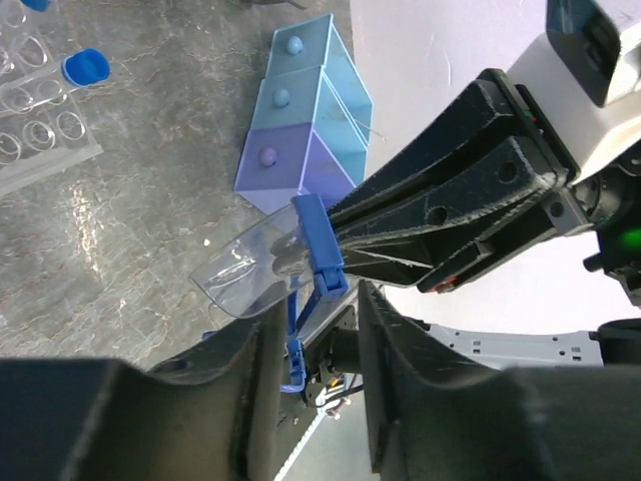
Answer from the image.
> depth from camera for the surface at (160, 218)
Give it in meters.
0.308m.
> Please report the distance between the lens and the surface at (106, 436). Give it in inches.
1.3in.
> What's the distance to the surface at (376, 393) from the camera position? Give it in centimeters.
9.2cm.
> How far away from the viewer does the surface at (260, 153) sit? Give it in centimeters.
38.4cm.
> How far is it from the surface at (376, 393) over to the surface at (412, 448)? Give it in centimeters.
3.0cm.
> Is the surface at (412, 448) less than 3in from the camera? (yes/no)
Yes.
